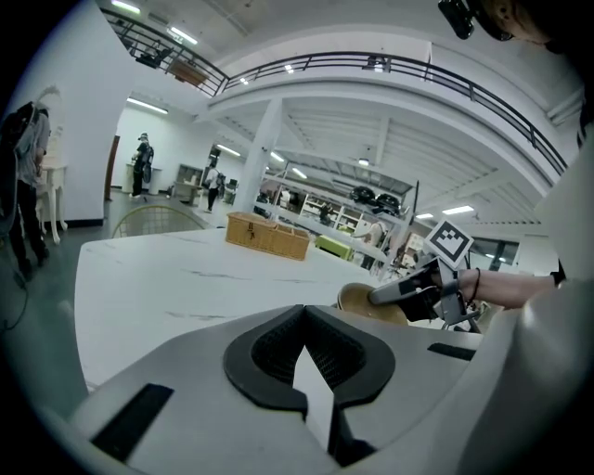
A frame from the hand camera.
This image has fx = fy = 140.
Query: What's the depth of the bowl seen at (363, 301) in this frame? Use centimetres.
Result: 22.0 centimetres
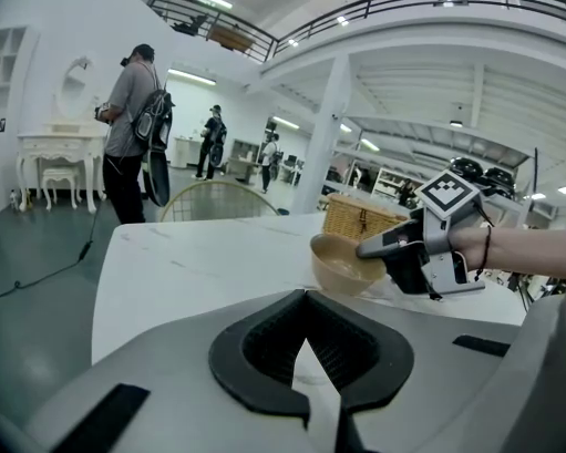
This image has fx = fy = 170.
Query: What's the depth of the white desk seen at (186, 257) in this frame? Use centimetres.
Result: 23.2 centimetres
